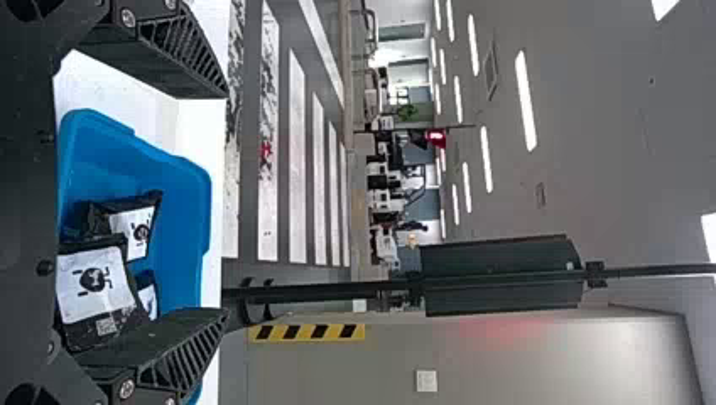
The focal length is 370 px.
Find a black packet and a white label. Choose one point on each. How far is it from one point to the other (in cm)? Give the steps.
Black packet: at (100, 309), depth ≈ 35.9 cm
White label: at (93, 286), depth ≈ 35.7 cm
Difference across the image ≈ 2.4 cm
Depth difference = 35.9 - 35.7 = 0.2 cm
Total distance = √(difference across the image² + depth difference²) = √(2.4² + 0.2²) = 2.4 cm
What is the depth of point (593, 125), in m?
3.03
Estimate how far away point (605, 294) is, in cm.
296.2
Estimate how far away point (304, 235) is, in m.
3.96
